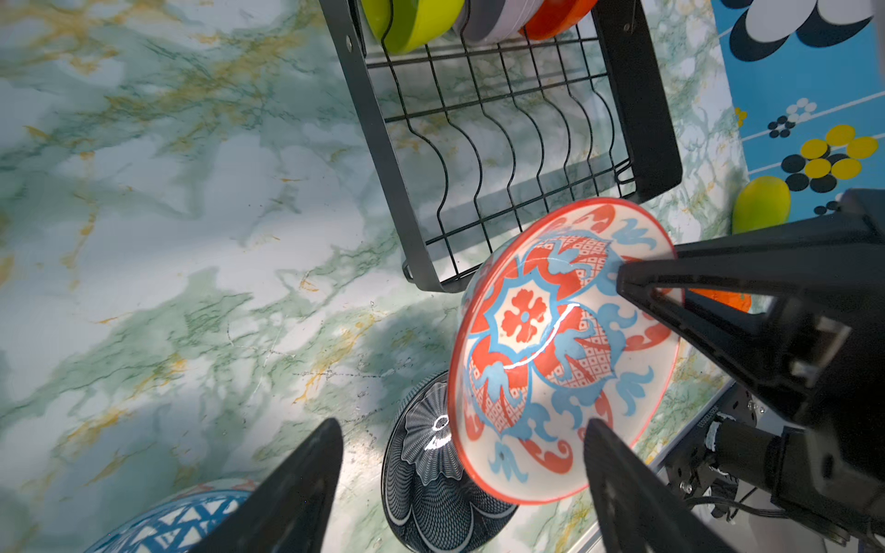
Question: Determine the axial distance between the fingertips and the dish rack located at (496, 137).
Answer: 25.1cm

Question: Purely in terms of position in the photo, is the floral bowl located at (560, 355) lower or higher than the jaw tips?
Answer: Higher

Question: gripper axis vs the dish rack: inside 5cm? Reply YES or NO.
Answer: NO

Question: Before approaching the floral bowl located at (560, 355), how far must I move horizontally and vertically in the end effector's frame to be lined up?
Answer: Right: 5.8cm, then down: 3.5cm

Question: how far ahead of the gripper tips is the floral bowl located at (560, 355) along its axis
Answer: 7.0cm

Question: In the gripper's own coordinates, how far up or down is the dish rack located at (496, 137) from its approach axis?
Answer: Up: 5.3cm

